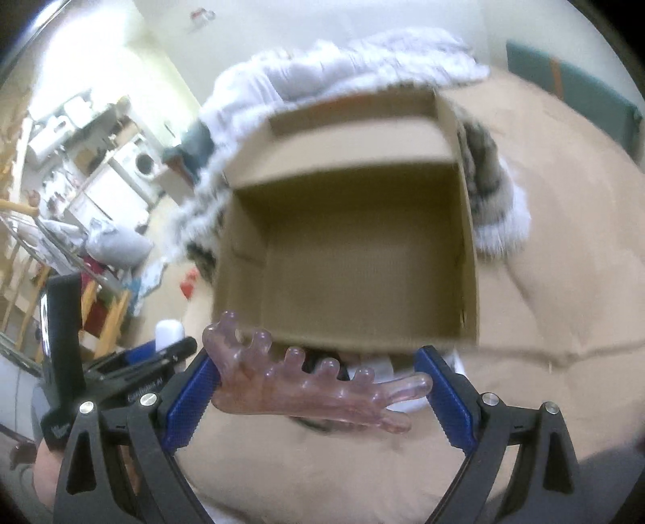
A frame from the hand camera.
| camera depth of the spot at (225, 103) | 540mm |
| the spot at (411, 251) camera distance | 326mm |
| the spot at (324, 247) camera range | 373mm |
| estimated depth of the spot at (230, 389) | 101mm |
| camera-to-spot at (152, 366) distance | 154mm |
| further back: the spot at (273, 282) or the spot at (225, 92) | the spot at (225, 92) |
| 3D dist the spot at (273, 282) to the spot at (152, 366) | 253mm |
| point-to-point distance the spot at (225, 103)–the spot at (411, 251) | 647mm |
